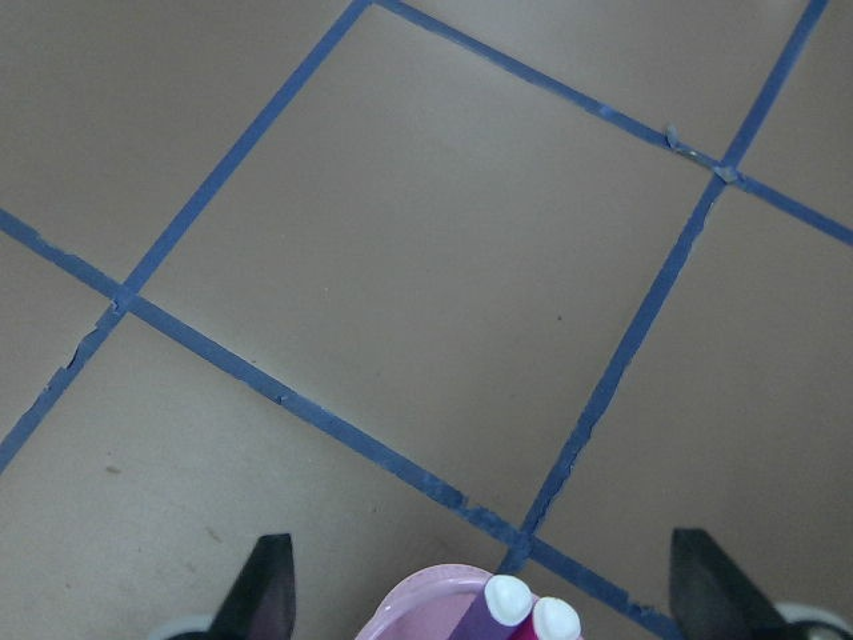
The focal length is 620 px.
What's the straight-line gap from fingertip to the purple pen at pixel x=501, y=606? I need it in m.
0.050
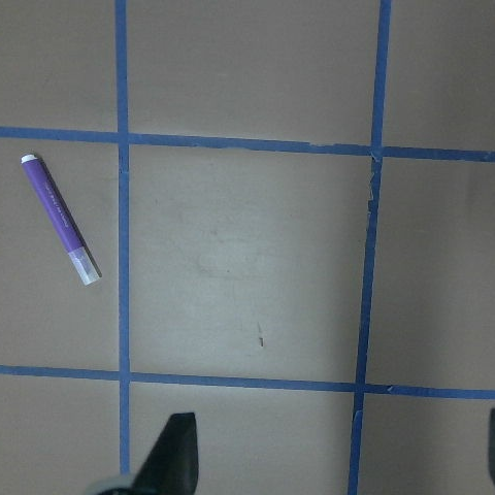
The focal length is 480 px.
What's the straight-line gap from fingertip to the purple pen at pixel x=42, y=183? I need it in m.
0.408
